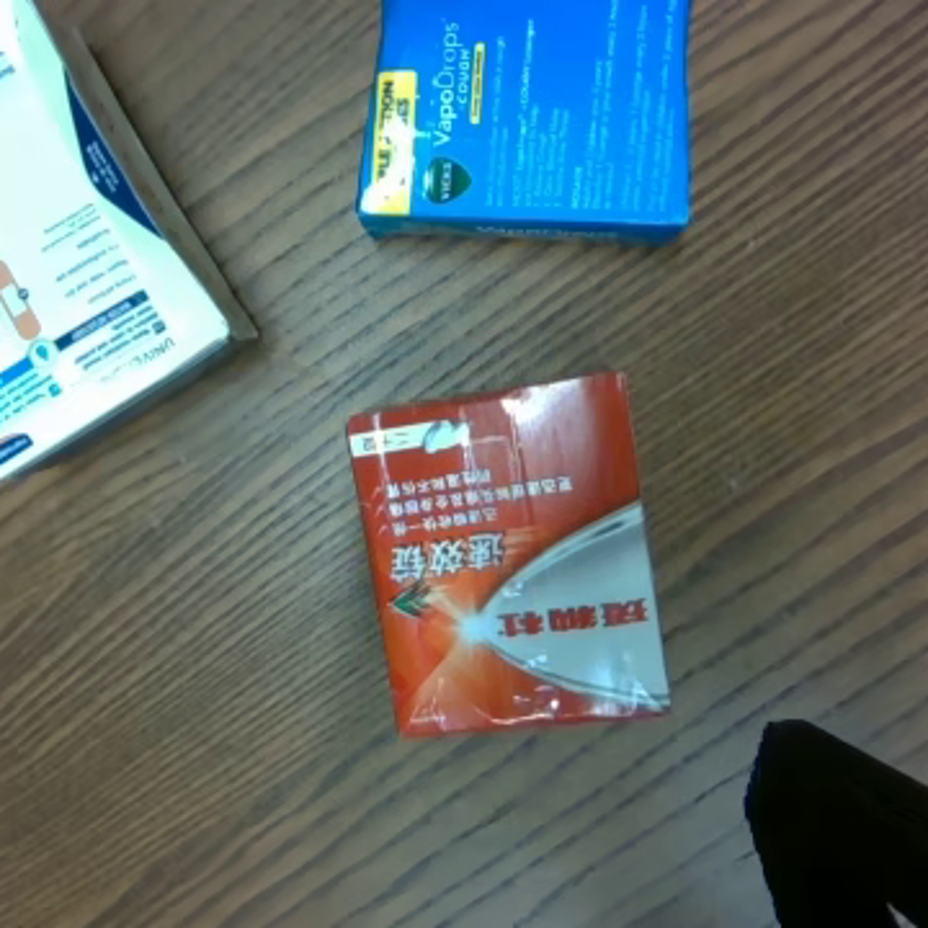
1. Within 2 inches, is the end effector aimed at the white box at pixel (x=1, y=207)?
no
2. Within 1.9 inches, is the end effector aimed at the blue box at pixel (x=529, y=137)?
no
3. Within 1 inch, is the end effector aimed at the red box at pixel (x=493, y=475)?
no
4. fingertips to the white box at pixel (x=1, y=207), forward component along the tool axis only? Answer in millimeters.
156 millimeters
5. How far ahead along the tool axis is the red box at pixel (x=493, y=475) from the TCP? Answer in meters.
0.120 meters
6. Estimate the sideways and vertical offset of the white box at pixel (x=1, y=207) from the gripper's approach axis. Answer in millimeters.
91 millimeters to the left, 41 millimeters up
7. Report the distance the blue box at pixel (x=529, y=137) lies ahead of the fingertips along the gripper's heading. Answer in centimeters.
14.7 centimeters
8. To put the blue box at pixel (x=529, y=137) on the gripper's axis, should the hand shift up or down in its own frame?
up
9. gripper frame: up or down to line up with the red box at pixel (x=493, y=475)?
down
